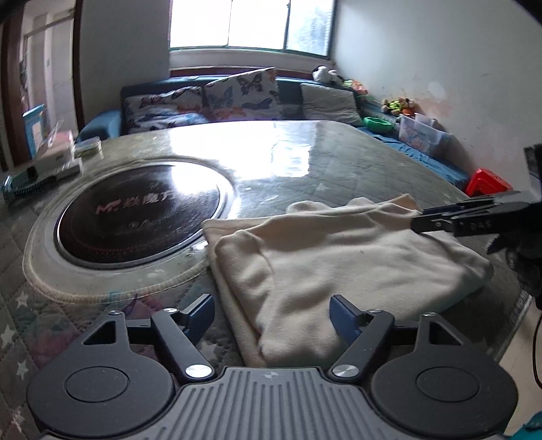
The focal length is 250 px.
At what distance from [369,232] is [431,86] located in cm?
233.8

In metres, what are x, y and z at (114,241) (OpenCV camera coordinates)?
(-0.164, 0.004, 0.223)

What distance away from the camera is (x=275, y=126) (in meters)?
0.592

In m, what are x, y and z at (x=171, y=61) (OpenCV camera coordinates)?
(-1.026, -1.801, 1.923)

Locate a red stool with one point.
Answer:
(488, 183)

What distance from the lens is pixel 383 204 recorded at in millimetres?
280

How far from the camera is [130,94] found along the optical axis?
145.4 cm

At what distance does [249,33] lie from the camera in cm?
213.3

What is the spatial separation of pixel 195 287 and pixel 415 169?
51.1 centimetres

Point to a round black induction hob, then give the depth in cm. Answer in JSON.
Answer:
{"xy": [136, 217], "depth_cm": 25.8}

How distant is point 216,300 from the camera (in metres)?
0.180

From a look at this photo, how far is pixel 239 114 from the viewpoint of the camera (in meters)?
1.787

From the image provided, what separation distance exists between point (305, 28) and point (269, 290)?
3.394m

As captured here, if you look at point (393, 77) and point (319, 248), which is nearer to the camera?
point (319, 248)

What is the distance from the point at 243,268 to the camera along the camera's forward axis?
7.43 inches

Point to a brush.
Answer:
(37,185)

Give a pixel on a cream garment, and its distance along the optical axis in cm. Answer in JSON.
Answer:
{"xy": [332, 257], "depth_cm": 20.6}

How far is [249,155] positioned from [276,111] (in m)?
1.761

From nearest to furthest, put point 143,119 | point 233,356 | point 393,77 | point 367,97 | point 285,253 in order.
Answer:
point 233,356
point 285,253
point 143,119
point 393,77
point 367,97

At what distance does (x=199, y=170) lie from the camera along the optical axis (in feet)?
1.167

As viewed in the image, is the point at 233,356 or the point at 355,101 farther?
the point at 355,101
